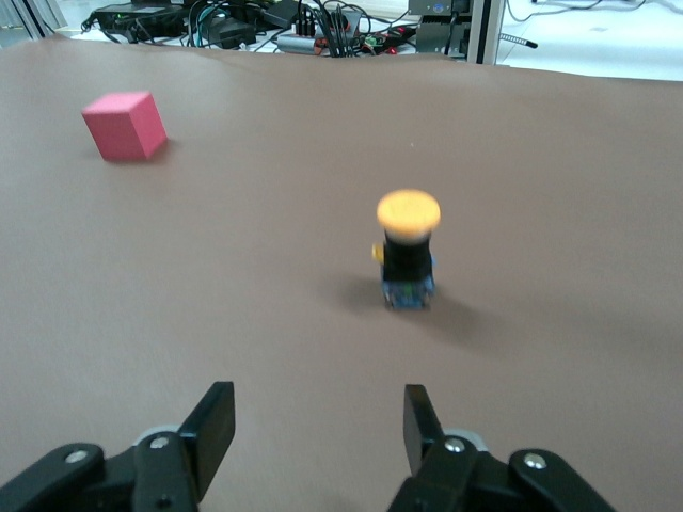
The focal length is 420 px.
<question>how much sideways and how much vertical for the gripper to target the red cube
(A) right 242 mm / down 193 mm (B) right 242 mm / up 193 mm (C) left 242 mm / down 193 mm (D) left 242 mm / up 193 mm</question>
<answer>D</answer>
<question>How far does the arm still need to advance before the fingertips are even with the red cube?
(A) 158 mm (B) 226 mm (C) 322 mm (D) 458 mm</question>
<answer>C</answer>
